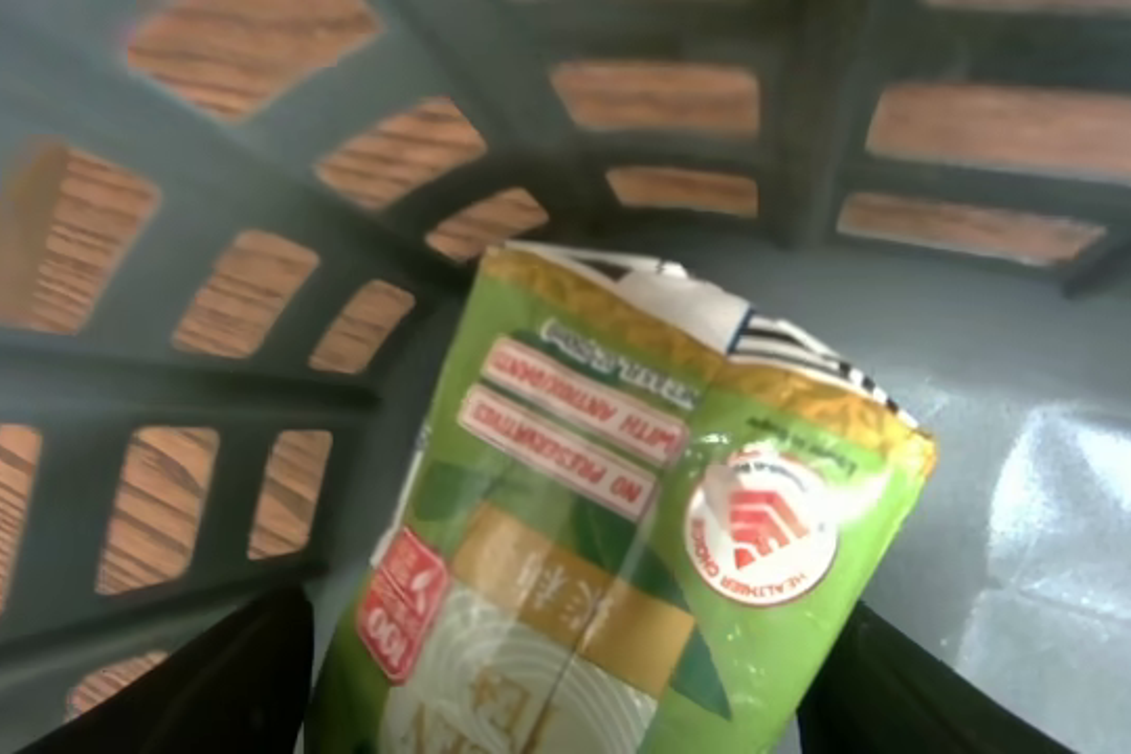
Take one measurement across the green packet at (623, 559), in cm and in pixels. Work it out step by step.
Physical size ~ 4.4 cm
Opposite edges: (414, 477), (833, 642)
Apparent size = sqrt((833 - 414)**2 + (642 - 477)**2) = 450 px
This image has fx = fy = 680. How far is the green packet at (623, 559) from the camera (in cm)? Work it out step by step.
Depth = focal length * physical size / apparent size = 680 * 4.4 / 450 = 6.6 cm
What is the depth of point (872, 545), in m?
0.065
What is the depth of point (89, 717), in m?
0.060
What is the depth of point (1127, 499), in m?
0.092
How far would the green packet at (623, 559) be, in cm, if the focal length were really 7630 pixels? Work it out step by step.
Depth = focal length * physical size / apparent size = 7630 * 4.4 / 450 = 74.6 cm
